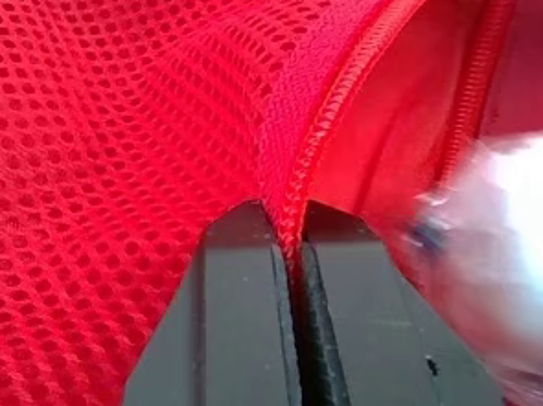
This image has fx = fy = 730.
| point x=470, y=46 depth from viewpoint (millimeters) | 150 |
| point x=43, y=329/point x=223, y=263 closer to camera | point x=223, y=263 |
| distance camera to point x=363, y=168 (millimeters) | 128 |
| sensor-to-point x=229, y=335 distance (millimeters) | 66 |
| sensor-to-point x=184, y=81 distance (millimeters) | 135 |
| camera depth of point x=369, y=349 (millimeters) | 66 |
